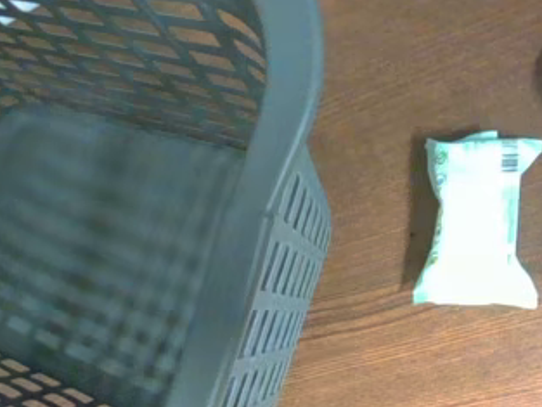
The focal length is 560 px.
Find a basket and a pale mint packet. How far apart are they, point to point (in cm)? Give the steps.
Basket: pixel (11, 210), depth: about 54.6 cm
Pale mint packet: pixel (473, 274), depth: about 39.1 cm
Gap in the image plane: about 39.1 cm
Depth gap = 54.6 - 39.1 = 15.5 cm
Straight-line distance = sqrt(gap in the image plane^2 + depth gap^2) = sqrt(39.1^2 + 15.5^2) = 42.1 cm
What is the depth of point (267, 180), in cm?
18.5
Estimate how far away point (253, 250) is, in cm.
18.5
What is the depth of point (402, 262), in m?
0.437
